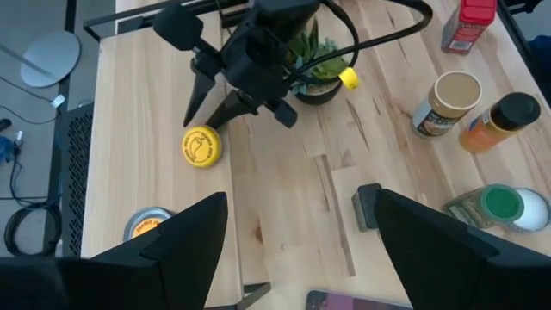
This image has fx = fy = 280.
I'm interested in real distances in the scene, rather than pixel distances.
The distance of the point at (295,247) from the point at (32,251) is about 59.8in.
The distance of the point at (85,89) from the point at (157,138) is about 61.8in.
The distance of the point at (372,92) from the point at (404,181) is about 6.6in.
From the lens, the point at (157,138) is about 14.4in away.
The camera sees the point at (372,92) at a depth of 19.7in.
